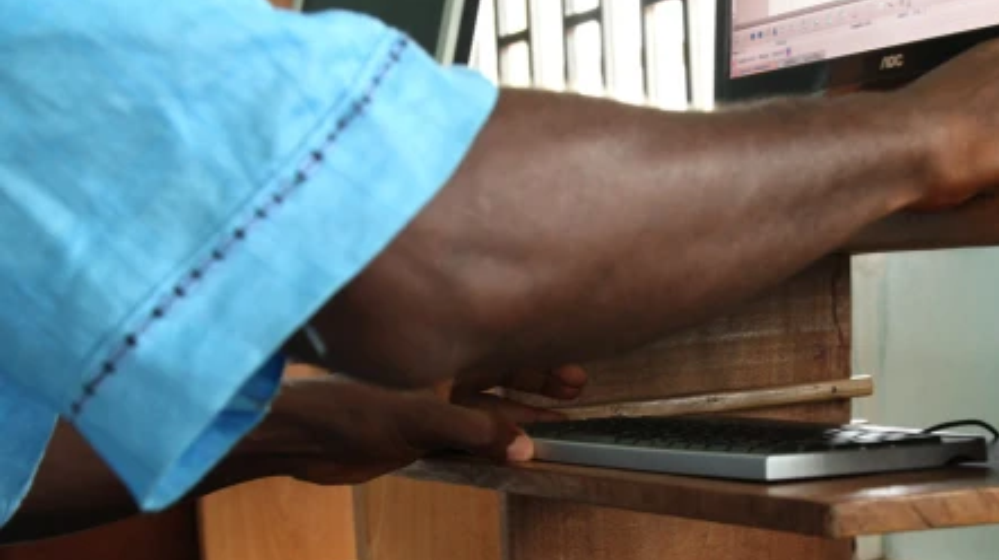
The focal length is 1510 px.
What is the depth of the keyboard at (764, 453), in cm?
93.2
